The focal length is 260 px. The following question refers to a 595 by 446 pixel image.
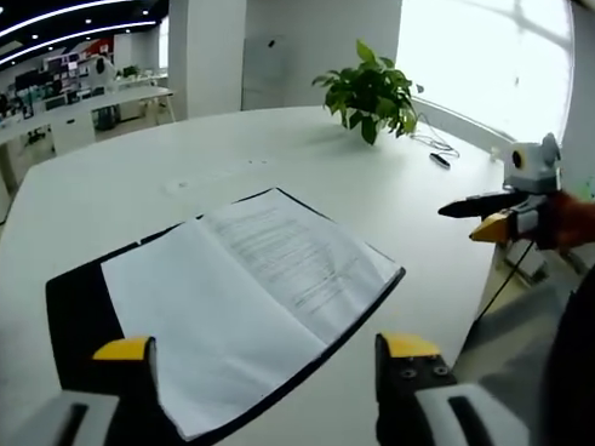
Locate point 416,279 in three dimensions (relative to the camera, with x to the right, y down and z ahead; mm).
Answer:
(195, 90, 377)

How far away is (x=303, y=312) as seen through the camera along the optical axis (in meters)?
0.298

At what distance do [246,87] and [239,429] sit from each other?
390.8 cm

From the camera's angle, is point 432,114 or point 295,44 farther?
point 295,44

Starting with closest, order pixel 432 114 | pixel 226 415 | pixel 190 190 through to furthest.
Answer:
1. pixel 226 415
2. pixel 190 190
3. pixel 432 114

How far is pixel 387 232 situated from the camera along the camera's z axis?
1.545 feet

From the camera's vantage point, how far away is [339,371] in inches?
9.74

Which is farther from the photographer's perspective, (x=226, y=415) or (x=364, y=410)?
(x=364, y=410)

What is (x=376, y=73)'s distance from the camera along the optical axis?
767 millimetres

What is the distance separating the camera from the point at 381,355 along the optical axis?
0.296ft

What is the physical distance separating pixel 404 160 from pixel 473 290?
58.9 cm

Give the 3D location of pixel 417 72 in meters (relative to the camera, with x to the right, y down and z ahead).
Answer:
(1.200, -1.424, 1.950)

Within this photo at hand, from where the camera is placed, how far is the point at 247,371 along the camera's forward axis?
0.753 ft

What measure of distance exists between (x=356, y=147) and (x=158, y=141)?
0.702m

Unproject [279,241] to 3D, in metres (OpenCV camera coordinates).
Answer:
(-0.028, 0.029, 0.397)

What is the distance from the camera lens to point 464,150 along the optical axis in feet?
4.125

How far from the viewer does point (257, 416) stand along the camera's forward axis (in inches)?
7.70

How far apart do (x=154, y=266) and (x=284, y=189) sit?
0.317 metres

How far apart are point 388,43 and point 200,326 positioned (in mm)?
2756

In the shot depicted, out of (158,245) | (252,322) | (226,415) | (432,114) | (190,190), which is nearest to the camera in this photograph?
(226,415)

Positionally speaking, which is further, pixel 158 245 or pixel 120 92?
pixel 120 92

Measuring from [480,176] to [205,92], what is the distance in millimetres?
2734

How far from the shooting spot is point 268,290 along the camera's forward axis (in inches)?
12.54
